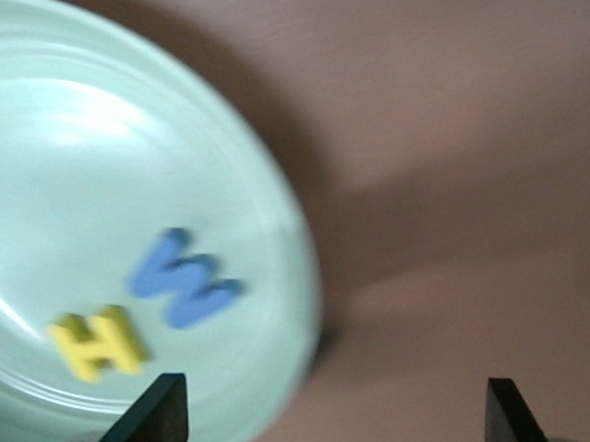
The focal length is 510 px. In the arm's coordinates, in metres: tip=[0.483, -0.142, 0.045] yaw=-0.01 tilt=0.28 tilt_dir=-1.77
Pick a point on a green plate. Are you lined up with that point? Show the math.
Green plate: at (92, 146)
Where the gripper would land: (351, 314)
Offset right in the image ~ -0.094 m
Offset up in the image ~ 0.074 m
Image right, in the arm's axes = (cos(yaw), sin(yaw)) = (cos(-0.01), sin(-0.01)) = (1.000, -0.010)
Image up, in the arm's axes = (-sin(yaw), cos(yaw)) = (0.010, 1.000)
Move = offset right * image right + offset up * image up = -0.094 * (1.000, -0.010) + 0.074 * (0.010, 1.000) = (-0.093, 0.075) m
New position = tip + move = (0.483, -0.142) + (-0.093, 0.075) = (0.390, -0.067) m
Distance to move = sqrt((-0.093)**2 + 0.075**2) = 0.119 m
Lined up (within 0.02 m)? 0.119 >= 0.02, so no
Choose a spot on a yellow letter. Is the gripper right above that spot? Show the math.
Yellow letter: at (108, 342)
Where the gripper would land: (351, 314)
Offset right in the image ~ -0.101 m
Offset up in the image ~ -0.008 m
Image right, in the arm's axes = (cos(yaw), sin(yaw)) = (cos(-0.01), sin(-0.01)) = (1.000, -0.010)
Image up, in the arm's axes = (-sin(yaw), cos(yaw)) = (0.010, 1.000)
Move = offset right * image right + offset up * image up = -0.101 * (1.000, -0.010) + (-0.008) * (0.010, 1.000) = (-0.101, -0.007) m
New position = tip + move = (0.483, -0.142) + (-0.101, -0.007) = (0.382, -0.149) m
Distance to move = sqrt((-0.101)**2 + (-0.007)**2) = 0.101 m
Lined up (within 0.02 m)? 0.101 >= 0.02, so no
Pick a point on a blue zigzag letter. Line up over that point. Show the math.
Blue zigzag letter: at (163, 271)
Where the gripper would land: (351, 314)
Offset right in the image ~ -0.071 m
Offset up in the image ~ 0.026 m
Image right, in the arm's axes = (cos(yaw), sin(yaw)) = (cos(-0.01), sin(-0.01)) = (1.000, -0.010)
Image up, in the arm's axes = (-sin(yaw), cos(yaw)) = (0.010, 1.000)
Move = offset right * image right + offset up * image up = -0.071 * (1.000, -0.010) + 0.026 * (0.010, 1.000) = (-0.071, 0.027) m
New position = tip + move = (0.483, -0.142) + (-0.071, 0.027) = (0.412, -0.115) m
Distance to move = sqrt((-0.071)**2 + 0.027**2) = 0.076 m
Already lined up (within 0.02 m)? 0.076 >= 0.02, so no
